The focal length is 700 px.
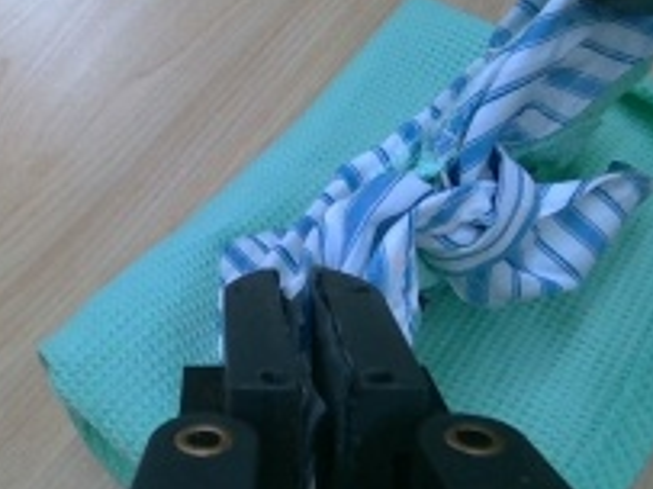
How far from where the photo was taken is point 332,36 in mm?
245

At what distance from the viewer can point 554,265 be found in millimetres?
132

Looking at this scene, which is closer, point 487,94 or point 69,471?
point 487,94

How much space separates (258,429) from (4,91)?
0.672ft

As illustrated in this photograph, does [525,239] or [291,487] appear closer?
[291,487]

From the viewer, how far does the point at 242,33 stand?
0.247 meters

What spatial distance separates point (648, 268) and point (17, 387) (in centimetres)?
17.1

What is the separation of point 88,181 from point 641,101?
0.166 metres

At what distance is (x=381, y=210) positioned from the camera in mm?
114

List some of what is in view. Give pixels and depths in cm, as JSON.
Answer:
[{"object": "knotted striped strip", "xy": [464, 194], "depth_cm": 11.1}]

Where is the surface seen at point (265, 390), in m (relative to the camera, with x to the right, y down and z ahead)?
(-0.007, 0.016, 0.076)

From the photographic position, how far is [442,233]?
0.362 ft

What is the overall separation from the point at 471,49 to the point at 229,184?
80mm

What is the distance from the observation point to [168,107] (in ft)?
0.755

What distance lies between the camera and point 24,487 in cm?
16.6

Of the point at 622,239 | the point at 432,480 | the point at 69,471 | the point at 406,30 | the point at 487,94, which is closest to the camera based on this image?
the point at 432,480

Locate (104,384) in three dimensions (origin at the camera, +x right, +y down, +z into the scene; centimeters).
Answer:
(-4.7, 3.0, 14.2)

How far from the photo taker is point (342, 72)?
0.730ft
